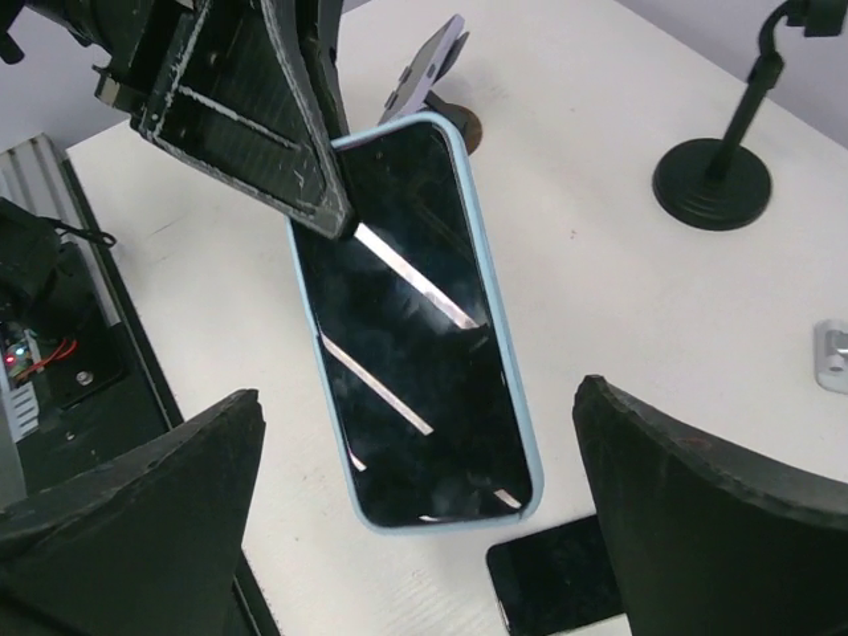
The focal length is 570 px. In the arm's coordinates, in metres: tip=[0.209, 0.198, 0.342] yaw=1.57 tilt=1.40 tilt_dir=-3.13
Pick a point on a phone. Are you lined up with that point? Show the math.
Phone: pixel (399, 288)
Where the gripper would land if it went straight down: (437, 465)
Offset right in the picture ≈ -0.011 m
Offset up in the picture ≈ 0.058 m
Picture right, in the arm's axes = (cos(yaw), sin(yaw)) = (cos(1.57), sin(1.57)) = (0.001, 1.000)
Picture up, in the arm's axes = (-sin(yaw), cos(yaw)) = (-1.000, 0.001)
Move = offset right × picture right + offset up × picture up = -0.011 × (0.001, 1.000) + 0.058 × (-1.000, 0.001) = (-0.058, -0.011) m
Target = tip + move = (0.209, 0.198) + (-0.058, -0.011) = (0.151, 0.187) m
Distance to move = √((-0.058)² + (-0.011)²) = 0.059 m
Lined up (within 0.02 m)? 0.059 ≥ 0.02, so no
